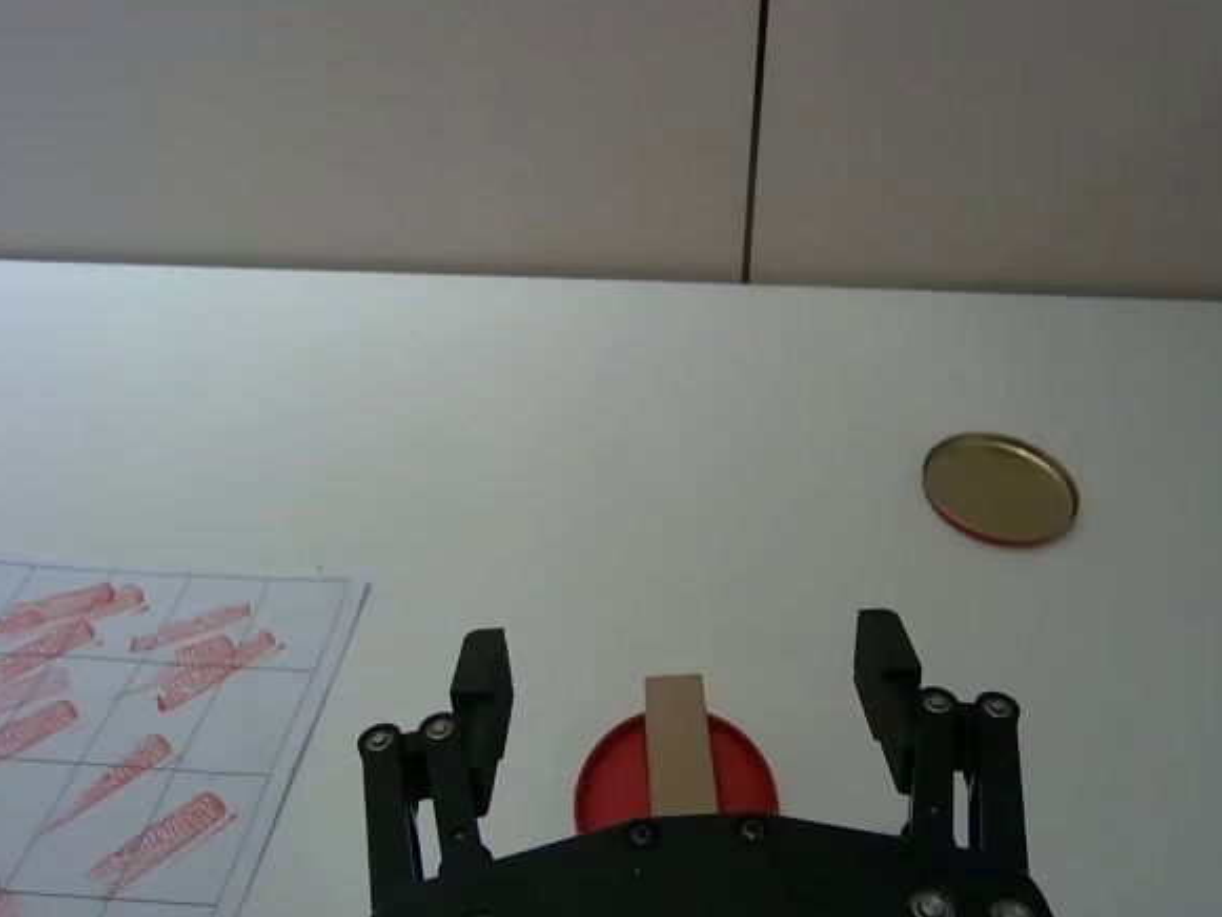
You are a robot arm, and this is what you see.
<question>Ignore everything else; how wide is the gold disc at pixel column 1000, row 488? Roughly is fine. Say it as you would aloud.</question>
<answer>six centimetres</answer>
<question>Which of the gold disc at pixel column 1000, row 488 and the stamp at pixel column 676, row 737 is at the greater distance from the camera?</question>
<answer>the gold disc</answer>
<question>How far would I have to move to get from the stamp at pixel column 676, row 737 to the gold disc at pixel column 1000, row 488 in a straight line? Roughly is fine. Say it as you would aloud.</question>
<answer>nineteen centimetres</answer>
